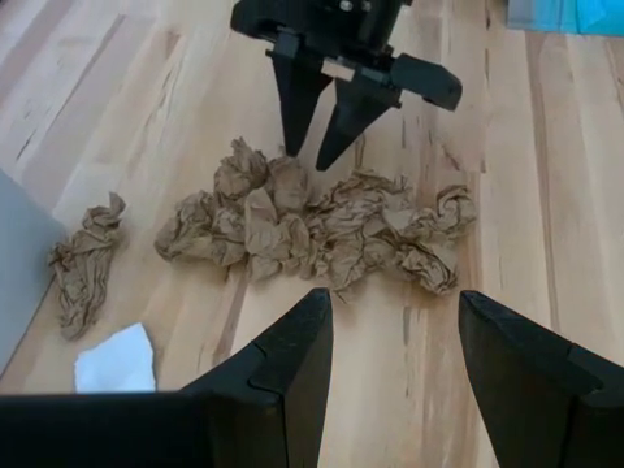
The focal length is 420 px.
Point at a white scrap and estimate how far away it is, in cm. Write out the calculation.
Location: (116, 362)
Opposite edges: (76, 358), (152, 357)
Apparent size = sqrt((152 - 76)**2 + (358 - 357)**2) = 76 px
True size ~ 5.2 cm
Distance = focal length * true size / apparent size = 420 * 5.2 / 76 = 28.7 cm
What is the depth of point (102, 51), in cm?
42.8
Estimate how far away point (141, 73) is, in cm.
41.3
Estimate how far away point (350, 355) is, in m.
0.29
